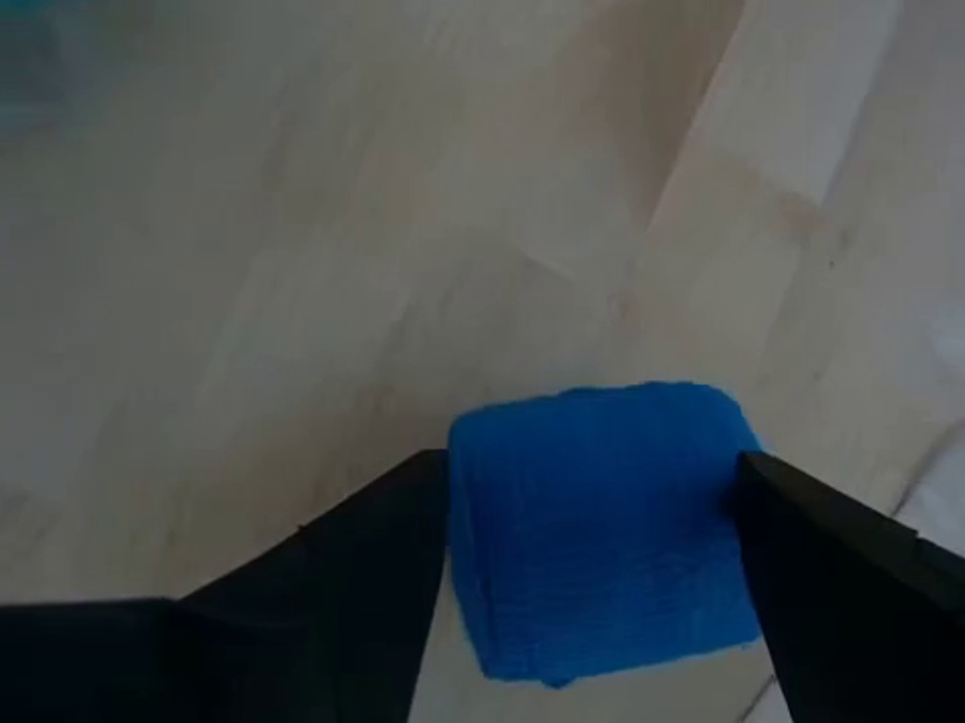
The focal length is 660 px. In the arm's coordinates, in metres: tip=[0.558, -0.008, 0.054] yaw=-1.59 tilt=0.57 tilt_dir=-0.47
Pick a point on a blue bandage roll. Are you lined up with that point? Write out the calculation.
Blue bandage roll: pixel (601, 526)
Going straight down, the gripper lands at: (584, 474)
Gap right in the picture ~ 0.002 m
Gap up in the picture ~ -0.009 m
Picture right, in the arm's axes = (cos(yaw), sin(yaw)) = (cos(-1.59), sin(-1.59)) = (-0.019, -1.000)
Picture up, in the arm's axes = (-sin(yaw), cos(yaw)) = (1.000, -0.019)
Move = gap right * picture right + gap up * picture up = 0.002 * (-0.019, -1.000) + (-0.009) * (1.000, -0.019) = (-0.009, -0.002) m
Target = tip + move = (0.558, -0.008) + (-0.009, -0.002) = (0.549, -0.010) m
Length of the move = sqrt((-0.009)**2 + (-0.002)**2) = 0.009 m
Lined up (within 0.02 m)? 0.009 < 0.02, so yes
